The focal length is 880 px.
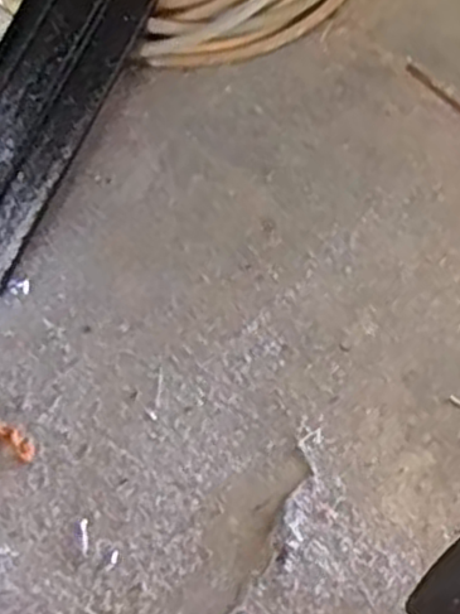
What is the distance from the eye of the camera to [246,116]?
2.840 feet

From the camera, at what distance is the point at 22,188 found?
815mm

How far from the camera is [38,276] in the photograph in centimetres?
80.8

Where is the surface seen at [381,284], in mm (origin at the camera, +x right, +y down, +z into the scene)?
(136, -20, 781)

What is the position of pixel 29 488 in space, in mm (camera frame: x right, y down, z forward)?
(-158, 145, 728)

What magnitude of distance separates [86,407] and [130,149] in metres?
0.258

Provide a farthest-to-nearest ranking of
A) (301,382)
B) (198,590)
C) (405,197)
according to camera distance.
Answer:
1. (405,197)
2. (301,382)
3. (198,590)

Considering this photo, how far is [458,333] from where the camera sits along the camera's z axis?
0.752m

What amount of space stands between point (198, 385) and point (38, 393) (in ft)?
0.435

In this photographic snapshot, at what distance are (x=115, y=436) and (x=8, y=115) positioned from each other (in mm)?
307

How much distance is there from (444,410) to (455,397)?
0.015 meters

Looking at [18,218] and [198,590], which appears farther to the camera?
[18,218]

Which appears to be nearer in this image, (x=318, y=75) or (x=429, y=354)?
(x=429, y=354)

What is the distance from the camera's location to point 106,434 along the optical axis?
29.16 inches

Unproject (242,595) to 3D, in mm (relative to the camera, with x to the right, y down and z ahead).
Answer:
(10, 218, 669)

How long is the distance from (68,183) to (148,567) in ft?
1.171

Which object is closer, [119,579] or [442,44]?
[119,579]

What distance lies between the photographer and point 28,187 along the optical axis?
2.678ft

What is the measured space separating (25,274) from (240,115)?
0.830ft

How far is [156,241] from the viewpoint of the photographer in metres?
0.812

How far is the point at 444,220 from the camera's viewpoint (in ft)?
2.632

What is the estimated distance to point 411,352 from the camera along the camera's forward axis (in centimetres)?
74.9

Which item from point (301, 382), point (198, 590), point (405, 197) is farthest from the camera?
point (405, 197)
